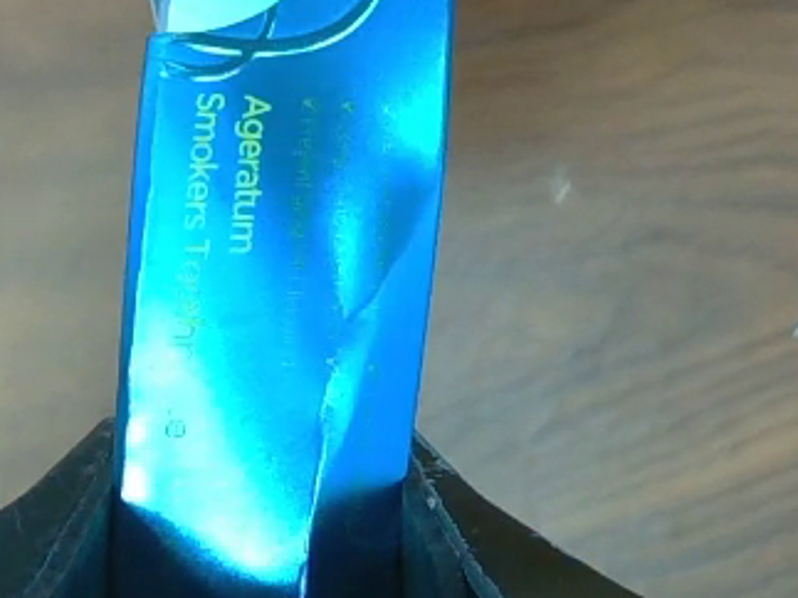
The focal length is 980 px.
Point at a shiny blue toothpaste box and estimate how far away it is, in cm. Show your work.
Pixel: (290, 137)
Opposite edges: (130, 243), (433, 264)
Size in pixels = sqrt((433 - 130)**2 + (264 - 243)**2) = 304 px
True size ~ 3.6 cm
Distance from the camera = focal length * true size / size in pixels = 980 * 3.6 / 304 = 11.6 cm
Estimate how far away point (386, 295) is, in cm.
11.6
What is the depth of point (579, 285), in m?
0.218
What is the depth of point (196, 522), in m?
0.112
